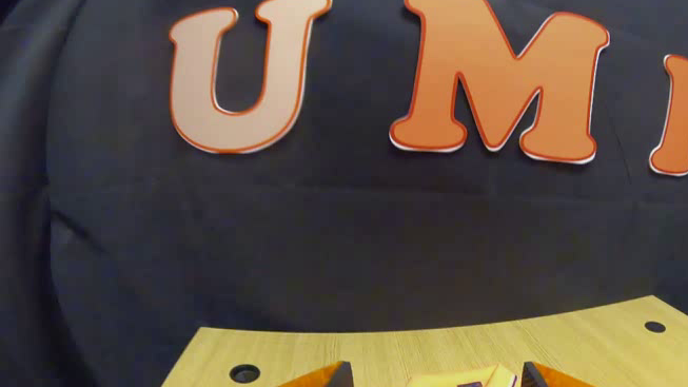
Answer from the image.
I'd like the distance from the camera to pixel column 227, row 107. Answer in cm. 51.1
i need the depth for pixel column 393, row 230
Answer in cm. 57.6
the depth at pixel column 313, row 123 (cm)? 52.4
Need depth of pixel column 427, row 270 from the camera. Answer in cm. 59.2
